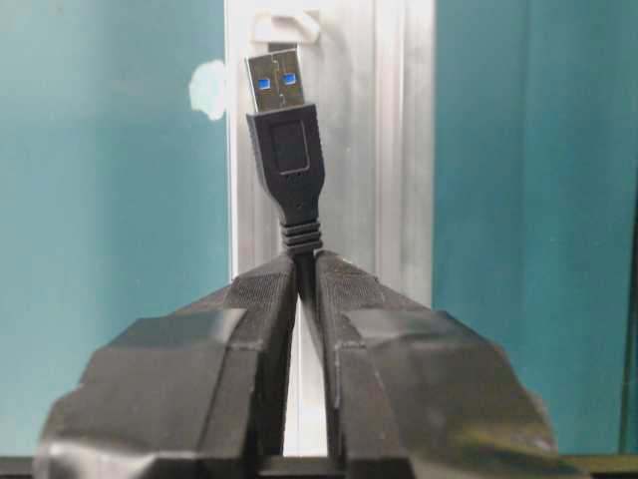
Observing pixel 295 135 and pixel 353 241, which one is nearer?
pixel 295 135

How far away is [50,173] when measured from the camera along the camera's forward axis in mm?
198

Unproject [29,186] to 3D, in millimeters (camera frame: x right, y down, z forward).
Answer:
(-87, -19, 197)

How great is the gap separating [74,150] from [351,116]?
0.280 ft

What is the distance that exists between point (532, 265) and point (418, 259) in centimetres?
5.2

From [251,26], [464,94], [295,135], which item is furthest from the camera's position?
[464,94]

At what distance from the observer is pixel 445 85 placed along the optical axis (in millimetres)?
216

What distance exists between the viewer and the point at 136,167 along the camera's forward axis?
0.202 m

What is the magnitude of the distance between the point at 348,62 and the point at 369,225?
50 millimetres

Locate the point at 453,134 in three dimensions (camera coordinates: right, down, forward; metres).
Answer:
(0.047, -0.039, 0.218)

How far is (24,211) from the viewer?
198 millimetres

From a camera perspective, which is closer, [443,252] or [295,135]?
[295,135]

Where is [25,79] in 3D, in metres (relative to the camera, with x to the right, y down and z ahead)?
(-0.087, -0.051, 0.193)

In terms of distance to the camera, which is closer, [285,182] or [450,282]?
[285,182]

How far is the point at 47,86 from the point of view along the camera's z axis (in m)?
0.195

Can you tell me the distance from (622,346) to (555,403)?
0.033 meters

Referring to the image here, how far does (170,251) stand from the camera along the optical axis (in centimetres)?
20.7

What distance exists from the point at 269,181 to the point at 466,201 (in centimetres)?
9.3

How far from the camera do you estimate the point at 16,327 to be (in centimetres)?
20.1

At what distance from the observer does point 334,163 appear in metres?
0.198

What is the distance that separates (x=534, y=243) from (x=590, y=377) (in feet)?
0.182

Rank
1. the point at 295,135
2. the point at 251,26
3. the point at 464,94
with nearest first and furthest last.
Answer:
the point at 295,135, the point at 251,26, the point at 464,94

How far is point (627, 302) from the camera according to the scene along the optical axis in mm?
237
